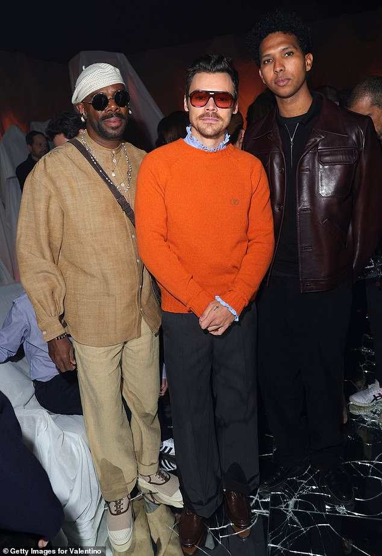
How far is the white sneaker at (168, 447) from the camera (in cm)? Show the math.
Edge pixels: (170, 437), (170, 456)
Physical size across the line of sight ≈ 10.7 cm
Size in pixels = 456 - 437 = 19 px
Focal length ≈ 470 px
Distance from the camera = focal length · physical size / size in pixels = 470 · 10.7 / 19 = 264.7 cm
